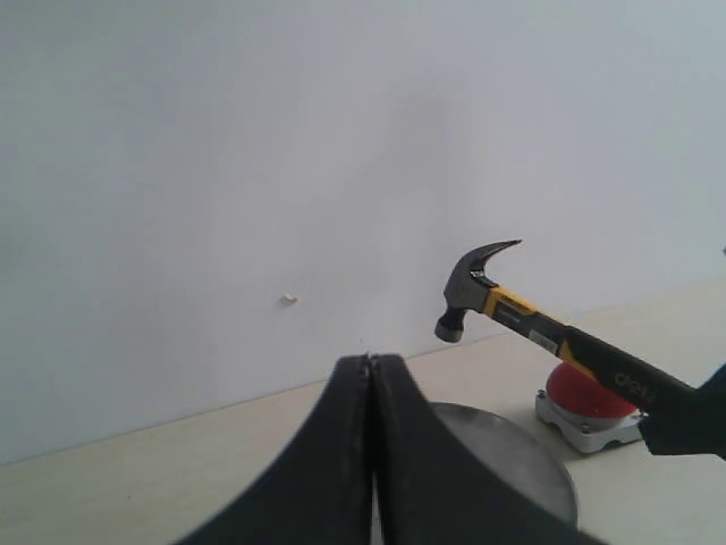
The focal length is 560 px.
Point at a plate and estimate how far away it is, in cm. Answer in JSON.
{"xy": [516, 460], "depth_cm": 55.0}
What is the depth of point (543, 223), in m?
0.770
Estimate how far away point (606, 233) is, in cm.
81.2
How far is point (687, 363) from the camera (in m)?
0.696
